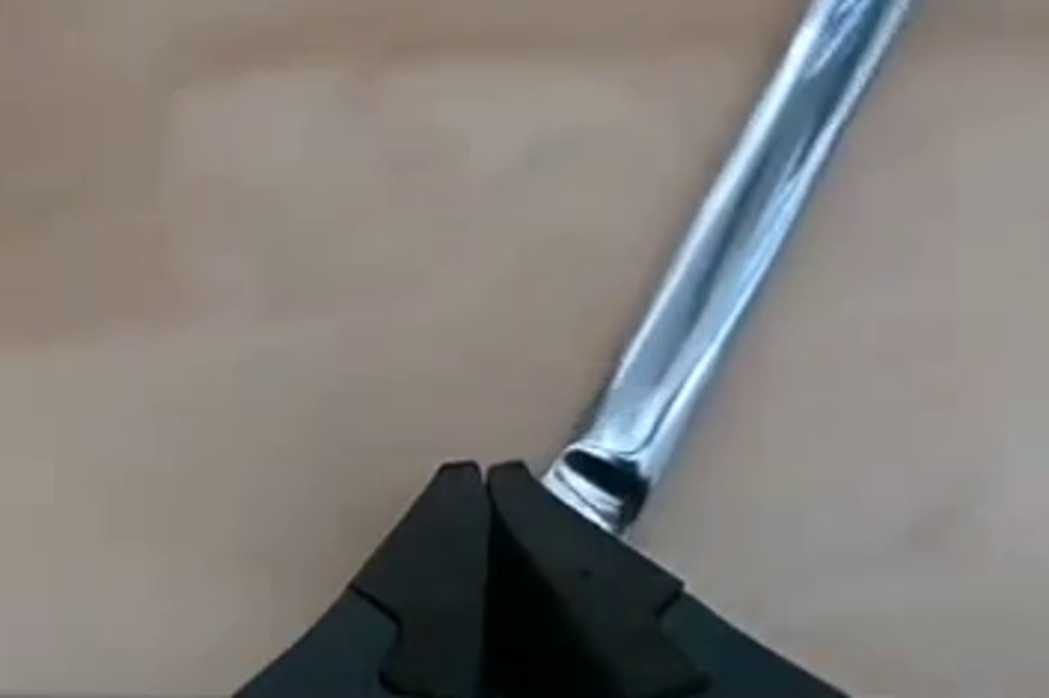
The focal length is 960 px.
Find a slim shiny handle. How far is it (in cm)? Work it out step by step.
Pixel: (788, 167)
Edges: (748, 125), (820, 165)
Size in pixels = √((820 − 748)² + (165 − 125)²) = 82 px
True size ≈ 1.1 cm
Depth = focal length × true size ÷ size in pixels = 960 × 1.1 ÷ 82 = 12.9 cm
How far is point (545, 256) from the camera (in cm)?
12.2
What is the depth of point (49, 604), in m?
0.110
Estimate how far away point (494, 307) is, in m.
0.120
